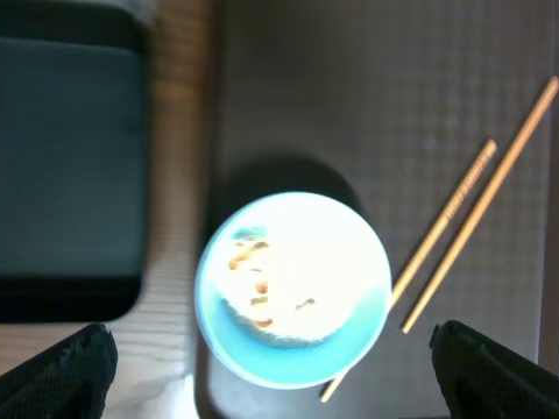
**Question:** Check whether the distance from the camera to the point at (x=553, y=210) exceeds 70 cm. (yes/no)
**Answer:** No

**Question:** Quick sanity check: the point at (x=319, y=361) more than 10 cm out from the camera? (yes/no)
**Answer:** Yes

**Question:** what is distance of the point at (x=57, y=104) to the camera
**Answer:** Around 24.6 cm

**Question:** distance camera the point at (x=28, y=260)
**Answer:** Around 24.5 cm

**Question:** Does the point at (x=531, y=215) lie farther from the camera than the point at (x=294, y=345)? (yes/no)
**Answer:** Yes

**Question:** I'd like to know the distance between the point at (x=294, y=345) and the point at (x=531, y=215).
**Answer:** Around 22.4 cm

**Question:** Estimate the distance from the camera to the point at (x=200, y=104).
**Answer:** Around 26.6 cm

